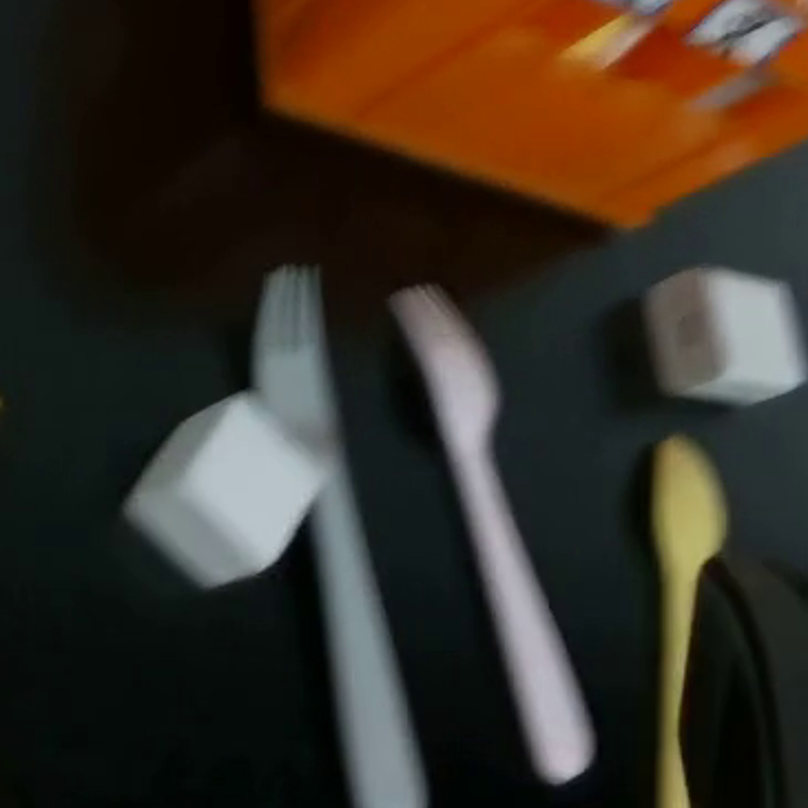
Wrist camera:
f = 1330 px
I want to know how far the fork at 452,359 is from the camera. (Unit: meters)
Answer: around 0.461 meters
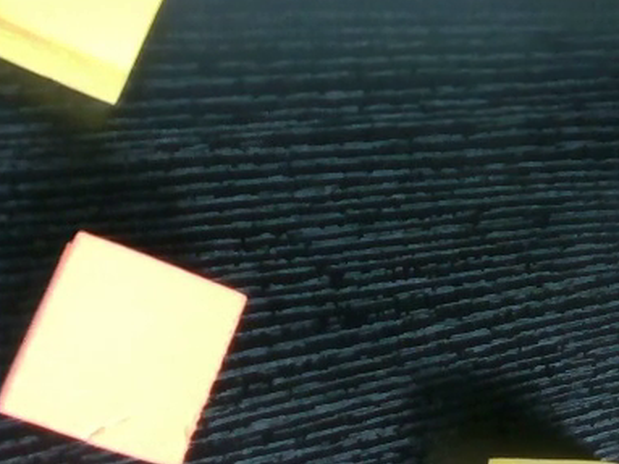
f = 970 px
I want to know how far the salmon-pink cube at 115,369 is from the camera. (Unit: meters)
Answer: around 0.190 meters
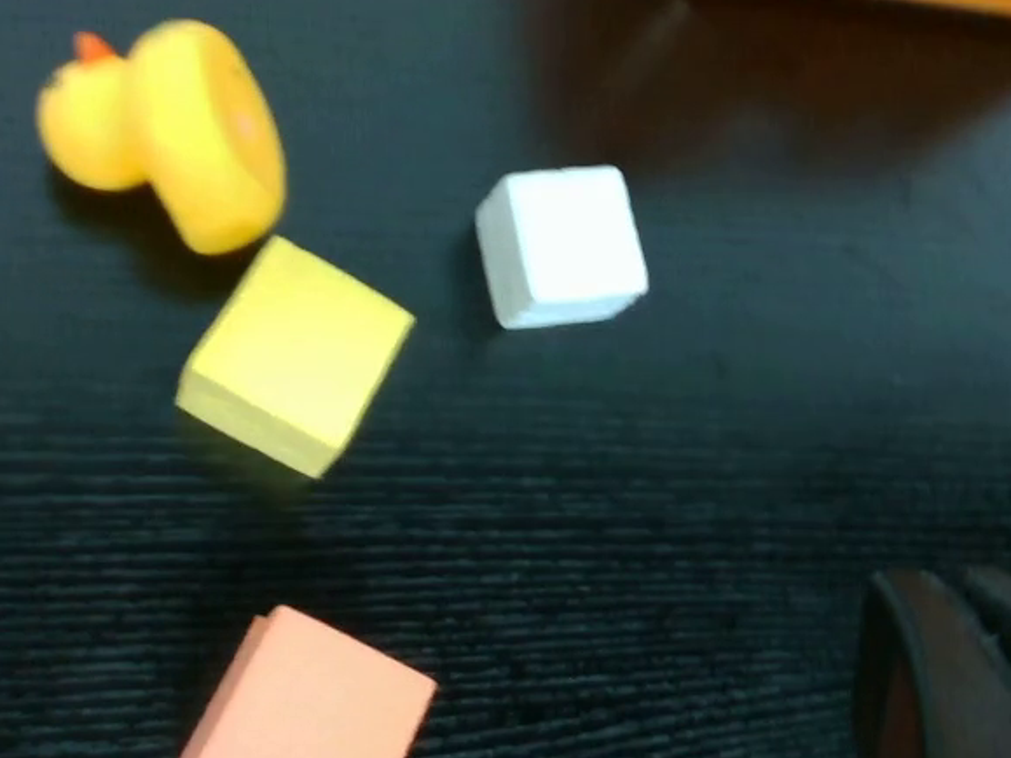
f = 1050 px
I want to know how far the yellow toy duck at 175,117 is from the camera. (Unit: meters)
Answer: around 0.230 meters
